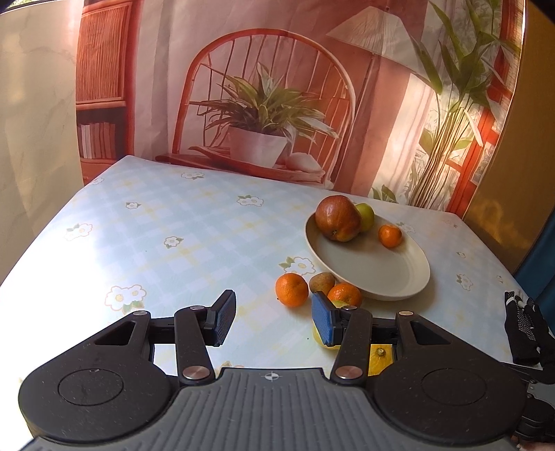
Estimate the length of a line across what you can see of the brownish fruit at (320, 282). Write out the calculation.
True span: about 2.8 cm
Edge pixels: (309, 280), (334, 285)
Span in pixels = sqrt((334 - 309)^2 + (285 - 280)^2) = 25 px
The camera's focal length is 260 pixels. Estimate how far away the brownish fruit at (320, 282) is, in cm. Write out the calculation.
Depth = focal length * true span / span in pixels = 260 * 2.8 / 25 = 29.1 cm
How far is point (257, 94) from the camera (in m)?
0.520
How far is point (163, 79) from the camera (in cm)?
48.4
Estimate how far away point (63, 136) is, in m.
0.624
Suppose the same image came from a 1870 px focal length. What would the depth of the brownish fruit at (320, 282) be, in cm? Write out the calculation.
Depth = focal length * true span / span in pixels = 1870 * 2.8 / 25 = 209.4 cm
